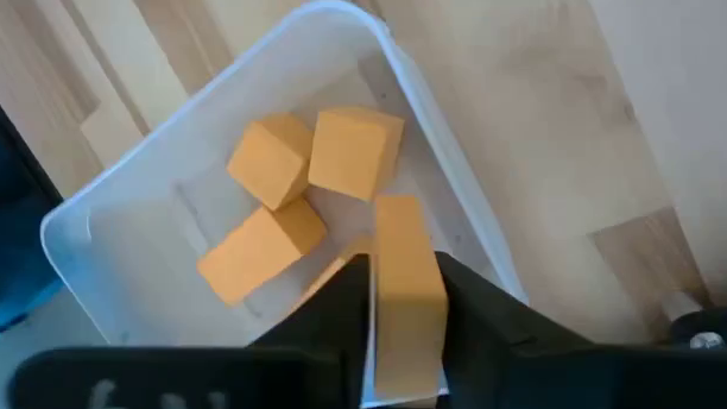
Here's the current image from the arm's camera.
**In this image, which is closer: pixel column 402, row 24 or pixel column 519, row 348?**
pixel column 519, row 348

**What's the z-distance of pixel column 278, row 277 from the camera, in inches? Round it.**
9

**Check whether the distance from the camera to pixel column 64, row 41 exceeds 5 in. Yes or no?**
Yes

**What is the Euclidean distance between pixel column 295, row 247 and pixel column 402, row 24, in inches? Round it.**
4

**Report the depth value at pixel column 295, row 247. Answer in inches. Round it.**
7

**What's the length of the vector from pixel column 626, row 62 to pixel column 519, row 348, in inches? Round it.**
5

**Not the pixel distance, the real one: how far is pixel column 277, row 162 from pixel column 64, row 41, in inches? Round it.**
7

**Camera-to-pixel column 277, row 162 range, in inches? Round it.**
6

